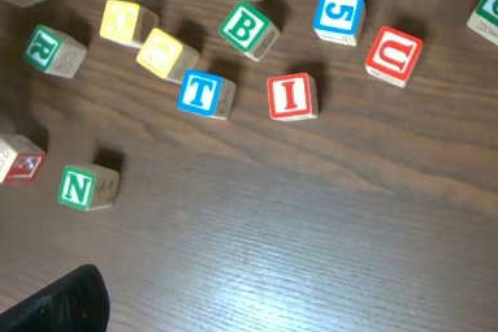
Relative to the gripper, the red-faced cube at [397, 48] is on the right.
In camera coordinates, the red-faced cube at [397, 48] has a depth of 28.1 centimeters.
